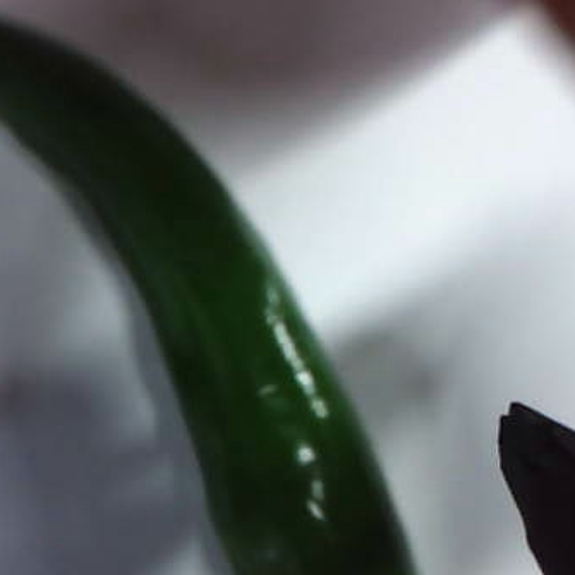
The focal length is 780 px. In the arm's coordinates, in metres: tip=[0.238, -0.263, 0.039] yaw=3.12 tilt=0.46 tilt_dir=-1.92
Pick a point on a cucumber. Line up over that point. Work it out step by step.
Cucumber: at (229, 361)
Spot straight below the gripper: (240, 433)
Gap right in the image ≈ -0.004 m
Gap up in the image ≈ 0.013 m
Image right, in the arm's axes = (cos(yaw), sin(yaw)) = (cos(3.12), sin(3.12)) = (-1.000, 0.022)
Image up, in the arm's axes = (-sin(yaw), cos(yaw)) = (-0.022, -1.000)
Move = gap right · image right + gap up · image up = -0.004 · (-1.000, 0.022) + 0.013 · (-0.022, -1.000) = (0.004, -0.013) m
New position = tip + move = (0.238, -0.263) + (0.004, -0.013) = (0.242, -0.276) m
Length of the move = √(0.004² + (-0.013)²) = 0.014 m
Lined up to begin with (within 0.02 m)? 0.014 < 0.02, so yes
